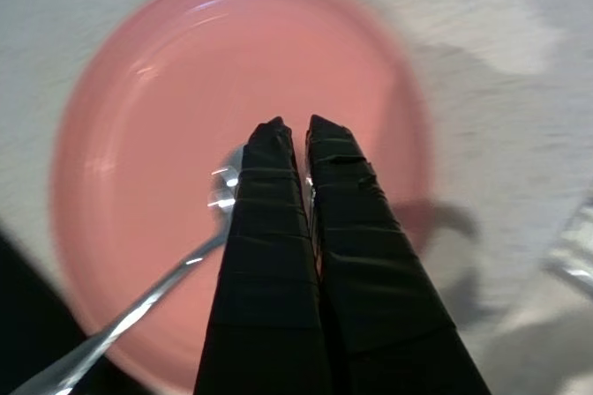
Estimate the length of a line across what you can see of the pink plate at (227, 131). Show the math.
Actual span ≈ 19.7 cm
Opposite edges: (52, 177), (414, 84)
Span in the image = √((414 - 52)² + (177 - 84)²) = 374 px
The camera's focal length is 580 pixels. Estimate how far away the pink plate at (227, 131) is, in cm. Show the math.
Distance from the camera = focal length · actual span / span in the image = 580 · 19.7 / 374 = 30.6 cm
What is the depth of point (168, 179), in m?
0.306
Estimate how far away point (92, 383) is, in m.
0.308
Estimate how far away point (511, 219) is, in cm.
23.5
